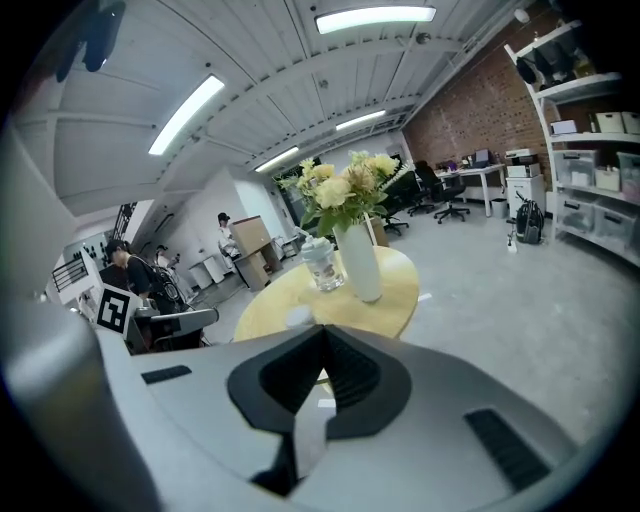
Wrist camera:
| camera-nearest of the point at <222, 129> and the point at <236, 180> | the point at <222, 129> |
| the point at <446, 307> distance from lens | 0.89 m |
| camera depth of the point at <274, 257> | 3.12 m |
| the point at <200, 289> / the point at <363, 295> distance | 4.75 m |
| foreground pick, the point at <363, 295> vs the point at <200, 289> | the point at <363, 295> |
